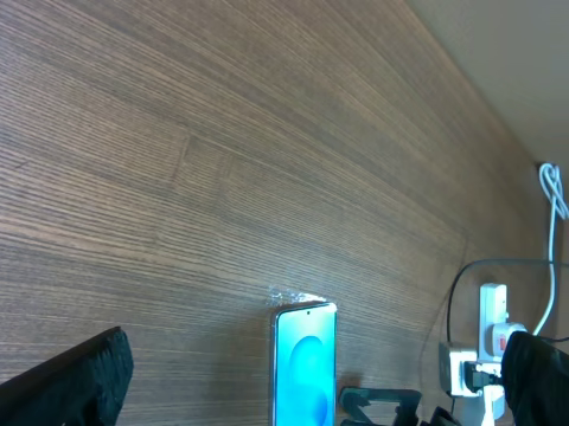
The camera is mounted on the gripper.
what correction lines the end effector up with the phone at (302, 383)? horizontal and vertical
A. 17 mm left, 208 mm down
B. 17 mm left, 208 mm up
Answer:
A.
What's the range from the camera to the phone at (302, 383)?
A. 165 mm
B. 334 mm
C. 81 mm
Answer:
B.
